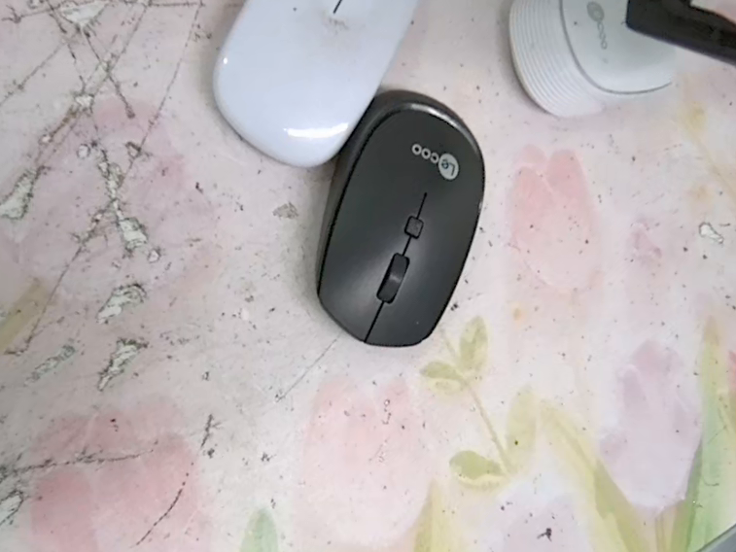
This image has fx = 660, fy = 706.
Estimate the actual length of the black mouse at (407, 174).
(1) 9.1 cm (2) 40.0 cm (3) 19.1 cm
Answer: 1
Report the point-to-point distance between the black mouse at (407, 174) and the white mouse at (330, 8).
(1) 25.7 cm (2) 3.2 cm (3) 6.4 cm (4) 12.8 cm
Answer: 3
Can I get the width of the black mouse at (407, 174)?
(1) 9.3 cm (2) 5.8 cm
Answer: 2
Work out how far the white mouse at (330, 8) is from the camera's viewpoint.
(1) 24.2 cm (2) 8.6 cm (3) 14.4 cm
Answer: 1
